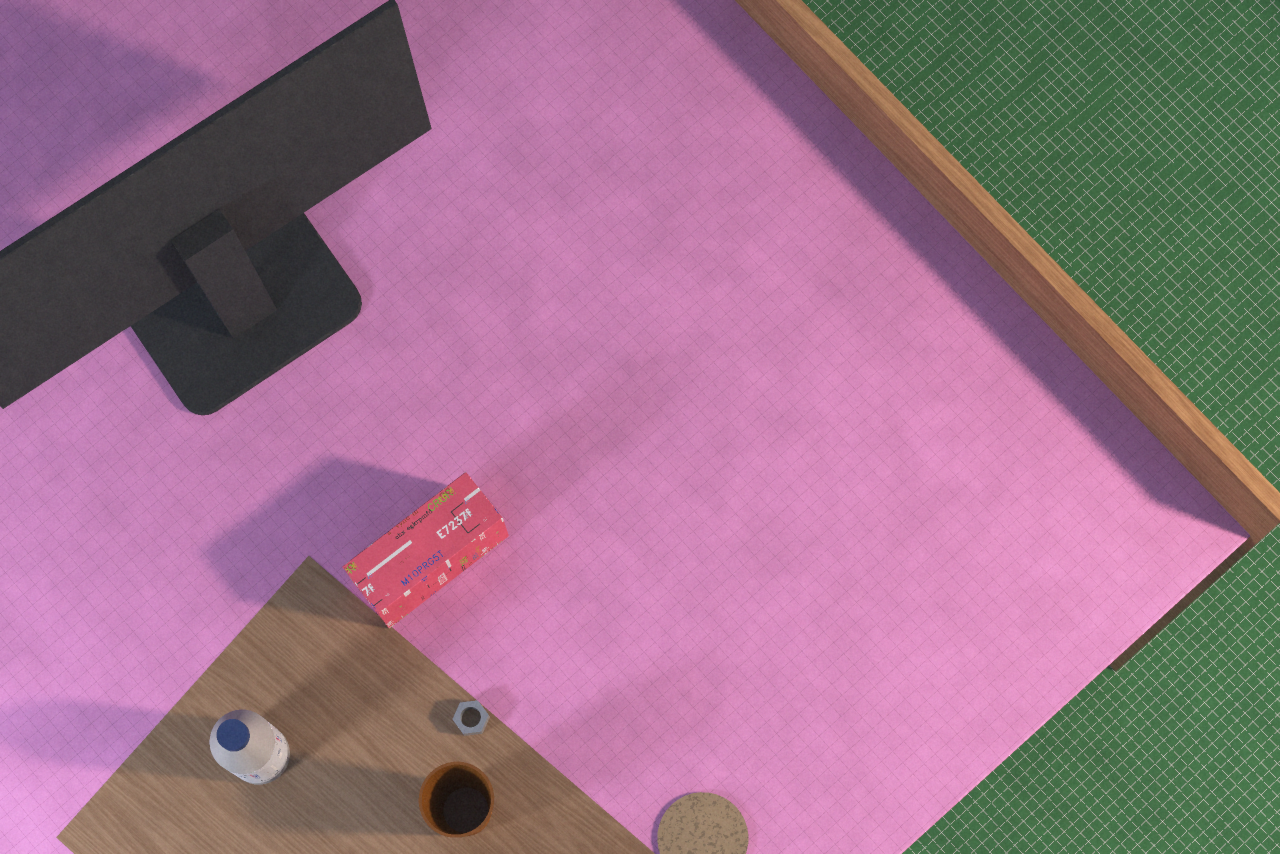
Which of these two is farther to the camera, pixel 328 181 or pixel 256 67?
pixel 256 67

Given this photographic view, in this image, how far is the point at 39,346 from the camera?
247.2 centimetres

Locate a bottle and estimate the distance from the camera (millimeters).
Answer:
[249, 747], 2465 millimeters

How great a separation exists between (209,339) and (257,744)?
0.47m

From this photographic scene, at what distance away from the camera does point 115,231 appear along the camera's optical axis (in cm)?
235.1

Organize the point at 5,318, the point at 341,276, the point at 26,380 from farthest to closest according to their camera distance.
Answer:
1. the point at 341,276
2. the point at 26,380
3. the point at 5,318

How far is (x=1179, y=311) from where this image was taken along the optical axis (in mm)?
3633

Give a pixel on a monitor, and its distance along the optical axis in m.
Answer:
(211,226), 2.447 m

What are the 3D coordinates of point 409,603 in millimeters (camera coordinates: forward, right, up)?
(2598, -235, -180)

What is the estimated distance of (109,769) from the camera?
102.48 inches

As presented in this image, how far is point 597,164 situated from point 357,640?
1.878 ft

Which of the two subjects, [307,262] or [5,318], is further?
[307,262]

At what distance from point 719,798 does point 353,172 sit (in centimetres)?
73.4

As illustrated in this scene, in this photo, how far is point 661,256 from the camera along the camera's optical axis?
8.939ft

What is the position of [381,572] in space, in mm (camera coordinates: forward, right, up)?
(2553, -259, -146)

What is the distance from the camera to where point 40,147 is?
276.7 cm

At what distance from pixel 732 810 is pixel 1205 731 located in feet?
3.73

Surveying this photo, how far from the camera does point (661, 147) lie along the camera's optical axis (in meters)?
2.75

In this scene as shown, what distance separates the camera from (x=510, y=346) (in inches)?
106.44
